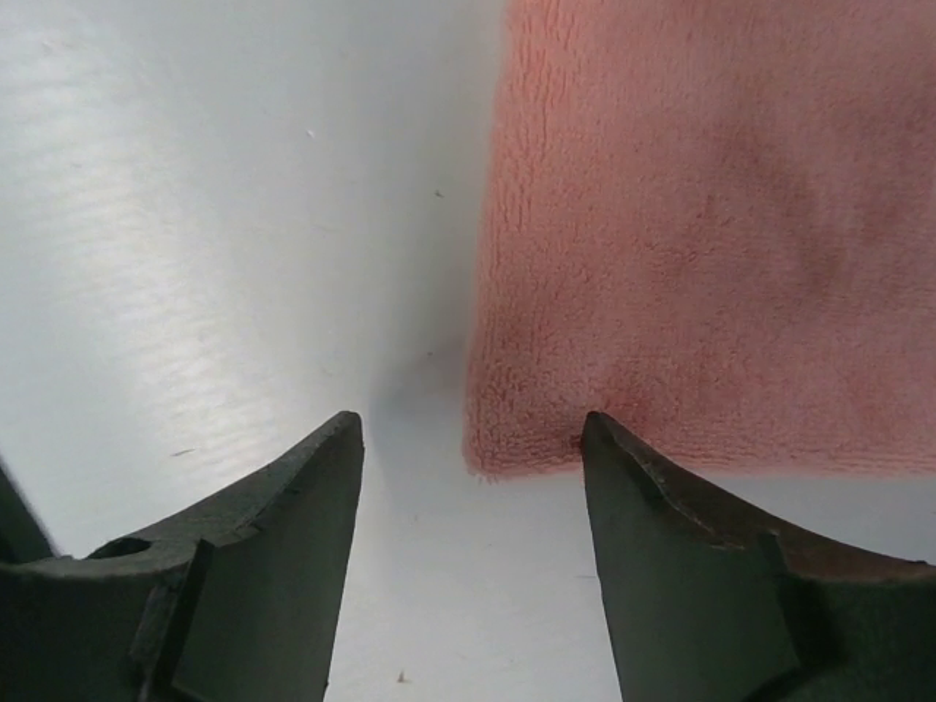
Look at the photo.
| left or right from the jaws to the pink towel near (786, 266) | Right |
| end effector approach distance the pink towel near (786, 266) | 1.3 in |
